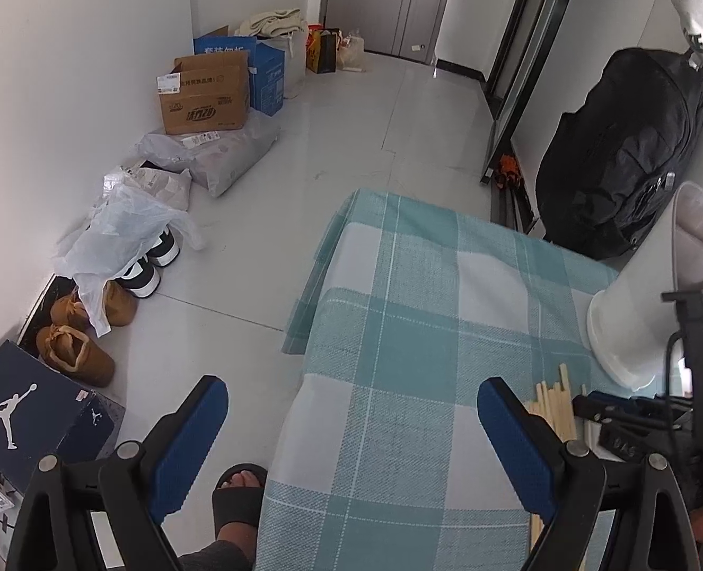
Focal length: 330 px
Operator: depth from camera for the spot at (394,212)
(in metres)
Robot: That's 0.308 m.
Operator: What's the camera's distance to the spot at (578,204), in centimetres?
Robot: Depth: 46.0 cm.
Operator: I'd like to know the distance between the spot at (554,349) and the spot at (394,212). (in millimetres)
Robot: About 197 mm apart.
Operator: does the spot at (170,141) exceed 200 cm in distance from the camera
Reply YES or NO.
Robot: NO
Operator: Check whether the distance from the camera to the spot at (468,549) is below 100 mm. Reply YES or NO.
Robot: NO
